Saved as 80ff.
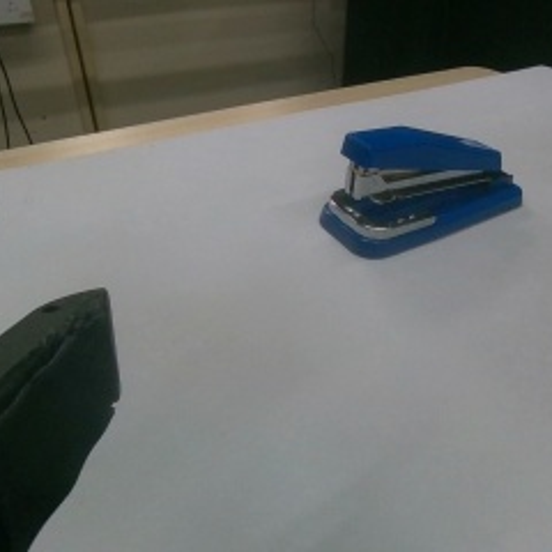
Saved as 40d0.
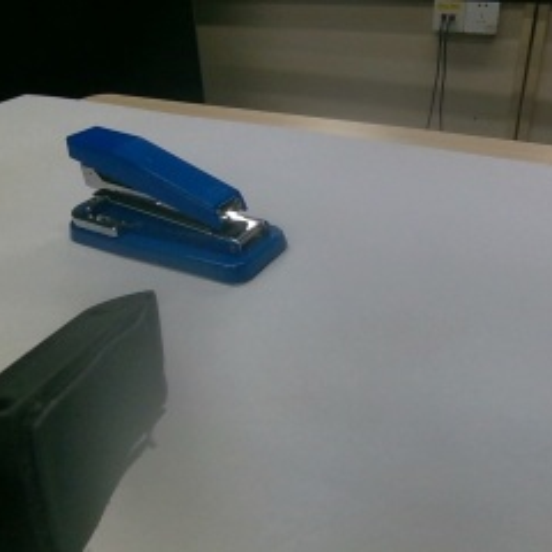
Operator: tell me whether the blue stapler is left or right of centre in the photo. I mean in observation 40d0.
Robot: left
